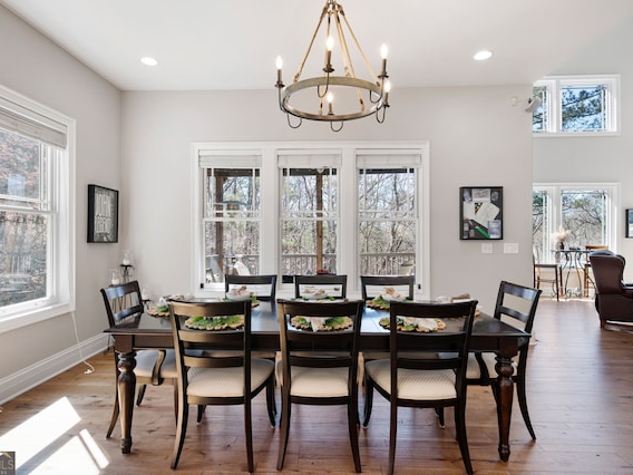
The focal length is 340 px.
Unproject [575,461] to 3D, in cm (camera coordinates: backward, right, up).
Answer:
(-203, 148, -128)

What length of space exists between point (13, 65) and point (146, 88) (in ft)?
4.83

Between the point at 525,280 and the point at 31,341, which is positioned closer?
the point at 31,341

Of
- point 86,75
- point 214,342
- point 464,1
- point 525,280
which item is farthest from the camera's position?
point 525,280

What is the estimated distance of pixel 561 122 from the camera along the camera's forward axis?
7664 mm

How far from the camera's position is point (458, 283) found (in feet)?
13.4

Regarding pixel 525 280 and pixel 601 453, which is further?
pixel 525 280

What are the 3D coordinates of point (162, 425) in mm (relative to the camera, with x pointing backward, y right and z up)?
(-2277, -1050, -1275)

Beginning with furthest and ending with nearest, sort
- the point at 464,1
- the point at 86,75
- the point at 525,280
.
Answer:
the point at 525,280, the point at 86,75, the point at 464,1

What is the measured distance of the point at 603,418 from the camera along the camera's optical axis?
2495mm

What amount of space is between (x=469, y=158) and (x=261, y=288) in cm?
286

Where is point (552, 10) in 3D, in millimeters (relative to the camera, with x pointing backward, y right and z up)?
(-2744, 1820, 1757)

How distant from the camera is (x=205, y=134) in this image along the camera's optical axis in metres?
4.03

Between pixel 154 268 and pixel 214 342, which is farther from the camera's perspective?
pixel 154 268

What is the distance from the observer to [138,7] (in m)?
2.54

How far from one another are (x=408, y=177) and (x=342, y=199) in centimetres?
84

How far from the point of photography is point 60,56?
3076 mm

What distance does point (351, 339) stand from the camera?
1814mm

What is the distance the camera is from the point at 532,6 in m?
2.67

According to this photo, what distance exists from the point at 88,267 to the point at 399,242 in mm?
3464

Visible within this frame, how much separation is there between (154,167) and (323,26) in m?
2.52

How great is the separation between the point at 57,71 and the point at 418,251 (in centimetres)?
412

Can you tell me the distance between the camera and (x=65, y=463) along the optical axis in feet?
6.10
